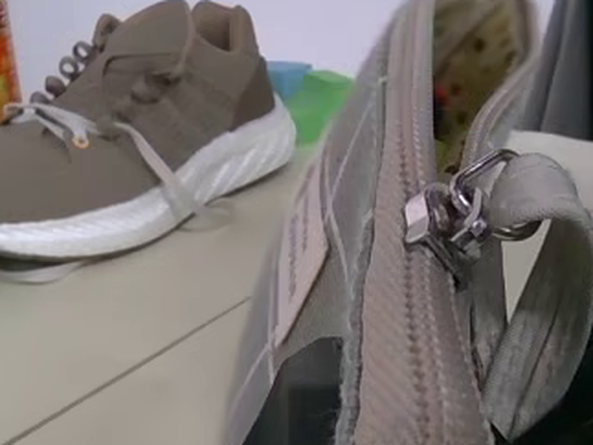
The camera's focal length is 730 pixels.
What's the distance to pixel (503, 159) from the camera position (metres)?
Looks like 0.087 metres.

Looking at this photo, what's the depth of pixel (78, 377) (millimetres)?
Around 278 millimetres.

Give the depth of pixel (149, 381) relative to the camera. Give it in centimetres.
The depth is 27.5 centimetres.

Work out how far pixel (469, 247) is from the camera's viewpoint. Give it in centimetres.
Pixel (469, 247) sits about 7.4 centimetres away.

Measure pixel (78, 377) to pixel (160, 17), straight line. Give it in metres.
Close to 0.217 metres.

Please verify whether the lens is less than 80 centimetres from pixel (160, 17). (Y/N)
Y.

